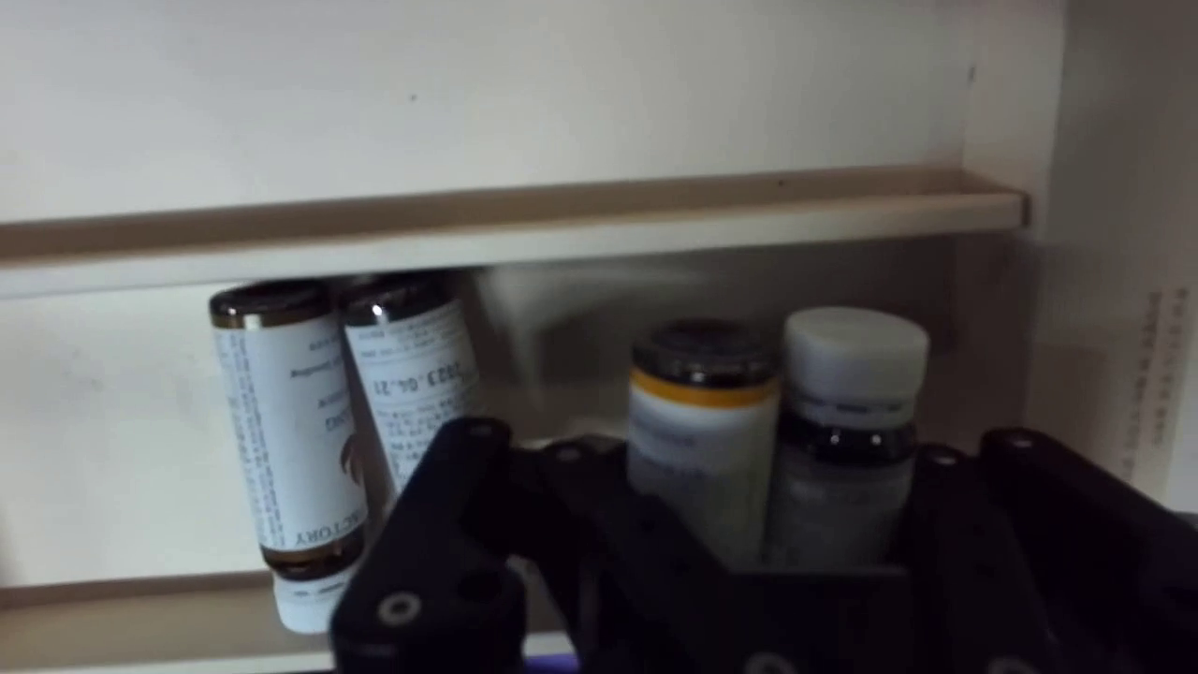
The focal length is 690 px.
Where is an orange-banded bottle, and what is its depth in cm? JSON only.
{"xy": [705, 361], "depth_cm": 11.2}
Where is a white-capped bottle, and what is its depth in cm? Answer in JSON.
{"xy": [276, 329], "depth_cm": 13.6}
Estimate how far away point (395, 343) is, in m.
0.14
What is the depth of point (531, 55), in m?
0.14
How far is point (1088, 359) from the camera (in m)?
0.14
